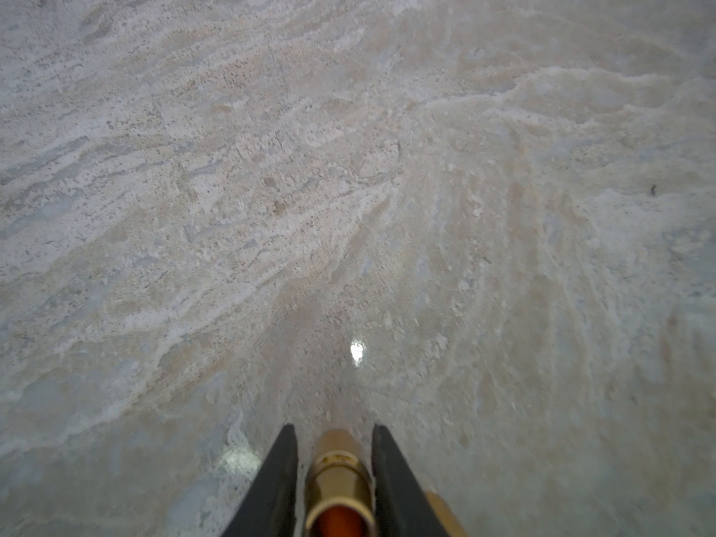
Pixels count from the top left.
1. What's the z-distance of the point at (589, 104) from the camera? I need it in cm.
About 16.8 centimetres from the camera.
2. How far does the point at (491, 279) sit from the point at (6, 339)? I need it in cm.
It's about 20.9 centimetres.
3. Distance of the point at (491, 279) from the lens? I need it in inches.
That's 5.5 inches.
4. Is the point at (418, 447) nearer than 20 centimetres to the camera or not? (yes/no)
yes
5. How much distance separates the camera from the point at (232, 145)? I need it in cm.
Its depth is about 14.5 centimetres.
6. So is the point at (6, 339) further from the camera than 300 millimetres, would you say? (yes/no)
no
